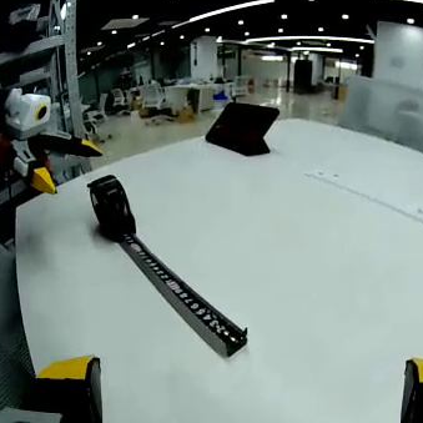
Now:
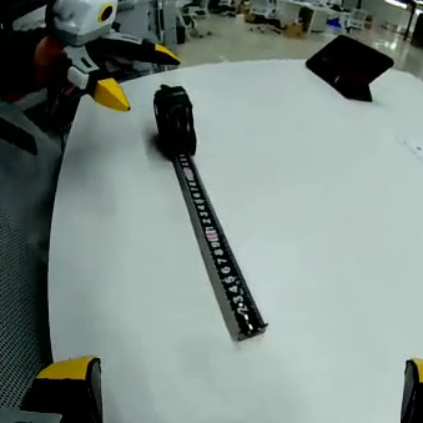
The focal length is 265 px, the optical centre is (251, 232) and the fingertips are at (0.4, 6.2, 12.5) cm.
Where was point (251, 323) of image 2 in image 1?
[233, 336]
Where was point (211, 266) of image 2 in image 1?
[181, 306]
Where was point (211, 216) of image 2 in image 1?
[167, 272]
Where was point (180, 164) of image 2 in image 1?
[126, 242]
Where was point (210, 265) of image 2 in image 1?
[179, 306]
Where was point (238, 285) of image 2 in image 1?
[210, 312]
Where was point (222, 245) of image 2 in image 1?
[185, 289]
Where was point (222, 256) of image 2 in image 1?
[188, 297]
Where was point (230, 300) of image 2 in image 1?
[207, 325]
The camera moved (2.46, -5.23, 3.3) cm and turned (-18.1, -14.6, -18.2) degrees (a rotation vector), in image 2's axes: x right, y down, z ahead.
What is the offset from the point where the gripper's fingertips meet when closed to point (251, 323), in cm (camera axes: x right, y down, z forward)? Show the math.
In image 1: (233, 336)
Lens distortion: small
Without the rotation = (233, 336) rotated by (18.1, 14.6, 18.2) degrees = (282, 249)
Parallax in y = 249 - 323 = -74 px
Pixels from centre = 249 - 232 = 17 px
Depth = (focal length × move down - pixels from centre × move ahead) / parallax = (265 × (-5.23) - 17 × 3.3) / (-74) = (-1385.95 - 56.1) / (-74) = -1442.05 / (-74) = 19.5 cm
Right of the camera ≈ 0.0 cm
Down from the camera ≈ 7.0 cm
Offset = (right, down, depth) - fingertips = (0.0, 7.0, 19.5) - (0.4, 6.2, 12.5) = (-0.4, 0.8, 7.0) cm
Between the fingers? no
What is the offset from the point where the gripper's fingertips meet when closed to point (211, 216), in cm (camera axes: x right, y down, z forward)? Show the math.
In image 1: (167, 272)
Lens distortion: small
Without the rotation = (167, 272) rotated by (18.1, 14.6, 18.2) degrees = (241, 172)
Parallax in y = 172 - 216 = -44 px
Pixels from centre = 172 - 232 = -60 px
Depth = (focal length × move down - pixels from centre × move ahead) / parallax = (265 × (-5.23) - (-60) × 3.3) / (-44) = (-1385.95 - (-198)) / (-44) = -1187.95 / (-44) = 27.0 cm
Right of the camera = (x - centre x) × depth / focal length = (211 - 251) × 27.0 / 265 = -4.1 cm
Down from the camera = (y - centre y) × depth / focal length = (216 - 232) × 27.0 / 265 = -1.6 cm
Offset = (right, down, depth) - fingertips = (-4.1, -1.6, 27.0) - (0.4, 6.2, 12.5) = (-4.5, -7.8, 14.5) cm
Between the fingers? no
